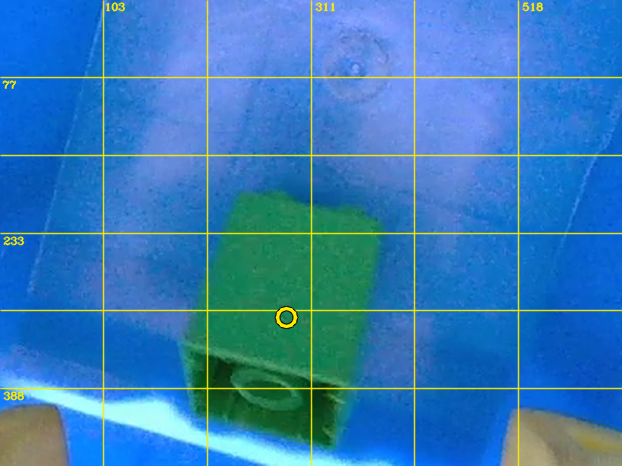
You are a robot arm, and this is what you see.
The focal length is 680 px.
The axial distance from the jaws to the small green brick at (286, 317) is 3.9cm.
